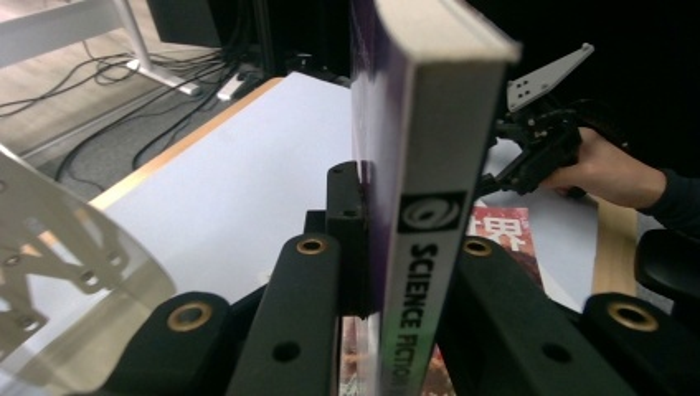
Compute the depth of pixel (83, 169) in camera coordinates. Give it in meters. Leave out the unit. 1.419
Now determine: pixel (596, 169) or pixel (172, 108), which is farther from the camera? pixel (172, 108)
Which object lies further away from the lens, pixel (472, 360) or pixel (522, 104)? pixel (522, 104)
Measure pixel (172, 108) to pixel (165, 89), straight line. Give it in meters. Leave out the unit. 0.181
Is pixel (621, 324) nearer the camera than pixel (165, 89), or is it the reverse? pixel (621, 324)
